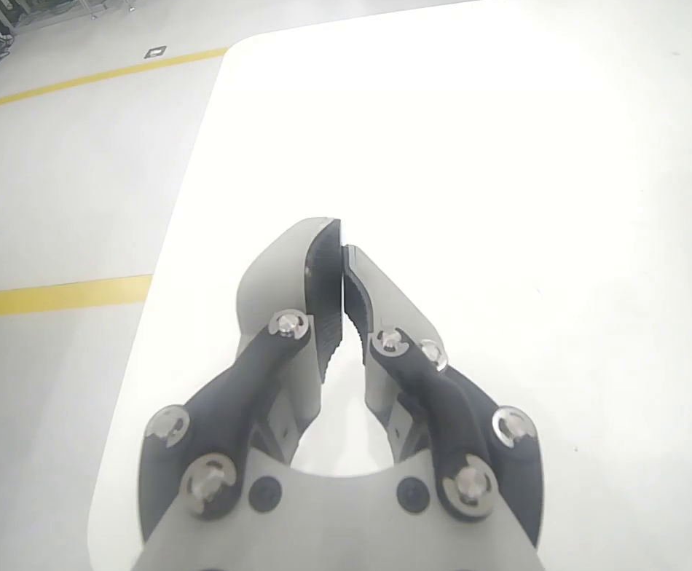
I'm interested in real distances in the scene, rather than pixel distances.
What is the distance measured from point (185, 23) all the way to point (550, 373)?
2952 mm

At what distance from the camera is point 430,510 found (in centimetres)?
6.2

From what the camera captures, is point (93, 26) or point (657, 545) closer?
point (657, 545)

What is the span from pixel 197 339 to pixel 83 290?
129.2 cm

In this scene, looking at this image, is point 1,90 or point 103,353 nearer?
point 103,353

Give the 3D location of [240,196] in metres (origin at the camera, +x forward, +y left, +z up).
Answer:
(0.301, 0.093, 0.078)

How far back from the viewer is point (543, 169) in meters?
0.272

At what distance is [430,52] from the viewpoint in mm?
373

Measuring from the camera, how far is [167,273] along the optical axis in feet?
0.887

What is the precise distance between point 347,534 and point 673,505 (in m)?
0.200

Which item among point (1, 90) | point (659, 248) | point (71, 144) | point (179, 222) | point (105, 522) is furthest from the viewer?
point (1, 90)

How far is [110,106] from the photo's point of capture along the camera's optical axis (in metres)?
1.791

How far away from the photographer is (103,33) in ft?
7.550

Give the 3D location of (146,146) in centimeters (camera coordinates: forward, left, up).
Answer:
(156.8, 94.6, 65.2)

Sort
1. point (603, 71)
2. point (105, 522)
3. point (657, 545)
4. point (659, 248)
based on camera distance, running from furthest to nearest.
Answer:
point (603, 71), point (659, 248), point (105, 522), point (657, 545)

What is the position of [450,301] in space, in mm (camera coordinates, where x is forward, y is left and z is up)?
(229, -68, -10)

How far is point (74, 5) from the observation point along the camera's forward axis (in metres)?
2.689

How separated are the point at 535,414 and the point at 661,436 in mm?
64

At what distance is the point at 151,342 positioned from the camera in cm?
24.3

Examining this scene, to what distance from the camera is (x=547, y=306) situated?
0.716 feet

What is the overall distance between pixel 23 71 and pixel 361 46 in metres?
3.246

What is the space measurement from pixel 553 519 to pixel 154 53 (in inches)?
108.56
